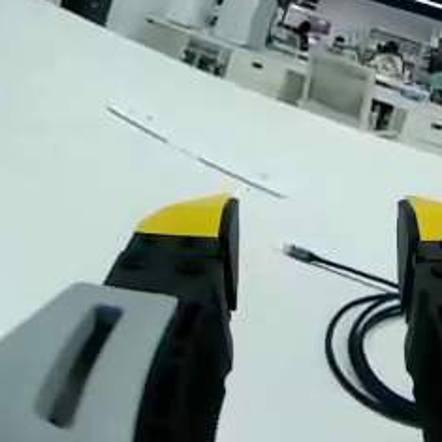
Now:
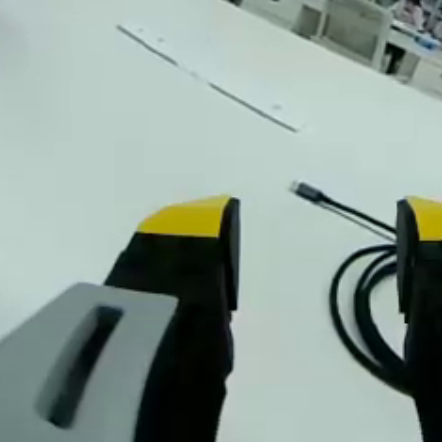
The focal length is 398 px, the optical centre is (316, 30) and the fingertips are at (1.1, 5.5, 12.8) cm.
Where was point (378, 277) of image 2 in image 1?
[373, 322]
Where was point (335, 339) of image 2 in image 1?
[331, 379]
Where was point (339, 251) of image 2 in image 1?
[332, 303]
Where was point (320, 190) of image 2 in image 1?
[311, 251]
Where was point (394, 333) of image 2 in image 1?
[390, 371]
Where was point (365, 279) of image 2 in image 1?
[359, 324]
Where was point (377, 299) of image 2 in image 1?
[371, 342]
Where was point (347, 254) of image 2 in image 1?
[340, 305]
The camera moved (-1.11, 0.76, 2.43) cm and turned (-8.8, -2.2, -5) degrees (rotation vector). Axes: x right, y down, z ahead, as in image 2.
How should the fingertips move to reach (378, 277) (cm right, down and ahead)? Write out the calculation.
Same point in image 1: (373, 322)
Lens distortion: too large to triangulate
Depth by eye ≈ 23.8 cm
Right of the camera ≈ 4.4 cm
Down from the camera ≈ 17.3 cm
From the fingertips = (right, down, depth) − fingertips = (4.4, 17.3, 23.8) − (1.1, 5.5, 12.8) = (3.3, 11.8, 11.0) cm
If I closed now, would that point be between the fingertips? no
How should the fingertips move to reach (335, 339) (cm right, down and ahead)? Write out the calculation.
Same point in image 1: (331, 379)
Lens distortion: too large to triangulate
Depth by eye ≈ 17.1 cm
Right of the camera ≈ 1.1 cm
Down from the camera ≈ 17.1 cm
From the fingertips = (right, down, depth) − fingertips = (1.1, 17.1, 17.1) − (1.1, 5.5, 12.8) = (0.0, 11.6, 4.3) cm
If I closed now, would that point be between the fingertips? no
